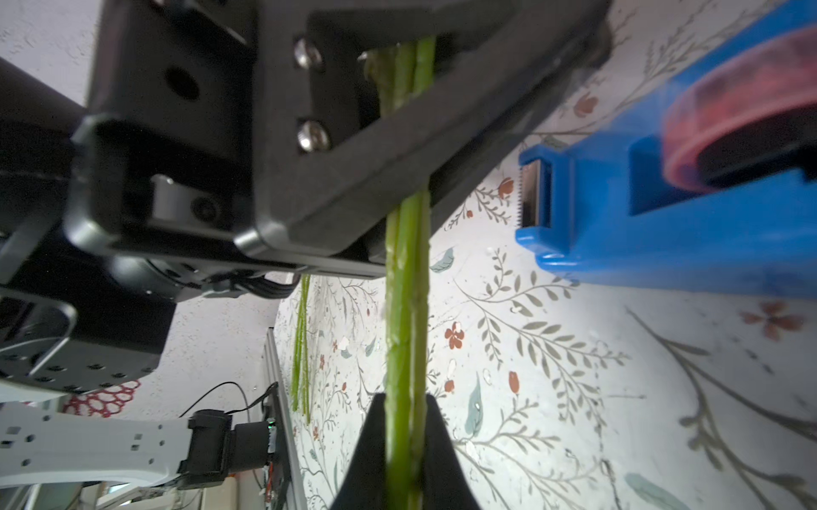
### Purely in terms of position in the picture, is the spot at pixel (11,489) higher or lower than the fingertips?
lower

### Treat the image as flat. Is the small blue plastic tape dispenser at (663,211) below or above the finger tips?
above

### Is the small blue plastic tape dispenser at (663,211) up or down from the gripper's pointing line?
up

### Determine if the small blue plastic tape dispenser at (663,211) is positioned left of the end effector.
no

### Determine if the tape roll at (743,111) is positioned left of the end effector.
no

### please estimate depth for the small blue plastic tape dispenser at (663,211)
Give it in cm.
about 8.0cm

